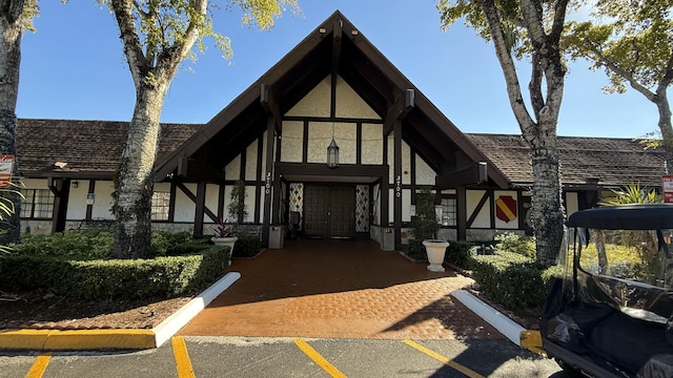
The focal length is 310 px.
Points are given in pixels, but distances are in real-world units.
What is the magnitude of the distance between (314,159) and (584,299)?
9.86 metres

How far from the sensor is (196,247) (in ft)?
21.2

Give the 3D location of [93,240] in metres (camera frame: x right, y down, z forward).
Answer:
(-5.16, 1.10, 6.59)

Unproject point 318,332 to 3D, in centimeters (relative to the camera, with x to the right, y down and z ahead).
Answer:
(-24, 184, 398)

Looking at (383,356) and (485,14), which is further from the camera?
(485,14)

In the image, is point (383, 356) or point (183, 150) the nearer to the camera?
point (383, 356)

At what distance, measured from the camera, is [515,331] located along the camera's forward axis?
12.5ft

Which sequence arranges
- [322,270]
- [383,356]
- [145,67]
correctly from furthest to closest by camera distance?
1. [322,270]
2. [145,67]
3. [383,356]

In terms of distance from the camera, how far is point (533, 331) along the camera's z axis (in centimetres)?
377

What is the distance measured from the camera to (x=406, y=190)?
12.0 m

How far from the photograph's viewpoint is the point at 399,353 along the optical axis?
3.46 m

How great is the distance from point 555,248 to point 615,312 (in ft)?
8.88

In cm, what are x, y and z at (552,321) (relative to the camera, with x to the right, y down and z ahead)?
(193, 119, 277)

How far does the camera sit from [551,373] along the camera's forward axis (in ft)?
10.1

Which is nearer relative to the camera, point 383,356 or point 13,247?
point 383,356

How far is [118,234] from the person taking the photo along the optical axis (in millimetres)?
5293

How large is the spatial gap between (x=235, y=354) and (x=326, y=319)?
1.42m

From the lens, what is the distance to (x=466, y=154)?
9.22m

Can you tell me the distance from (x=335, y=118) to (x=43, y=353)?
1036 cm

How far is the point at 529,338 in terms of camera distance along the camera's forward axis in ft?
12.2

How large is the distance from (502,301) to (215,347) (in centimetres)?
404

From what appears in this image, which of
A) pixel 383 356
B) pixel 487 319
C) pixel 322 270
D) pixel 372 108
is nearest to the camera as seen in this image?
pixel 383 356

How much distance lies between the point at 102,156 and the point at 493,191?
605 inches
